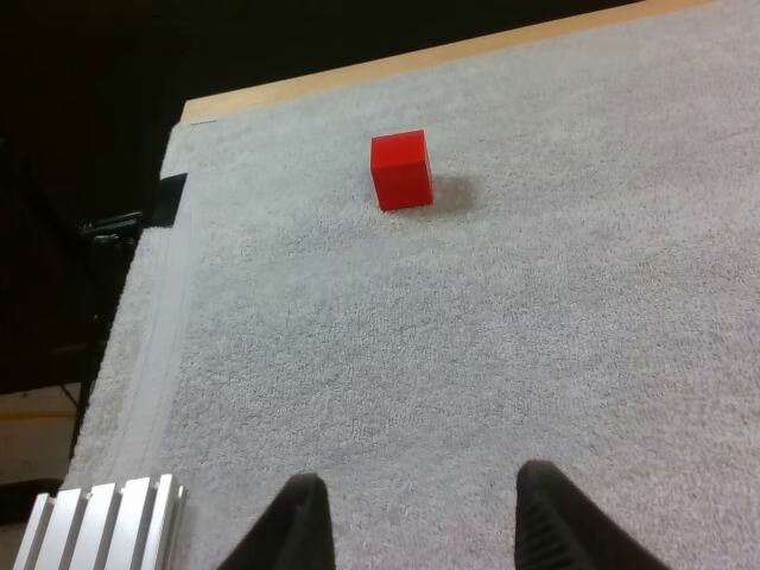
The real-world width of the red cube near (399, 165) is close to four centimetres.
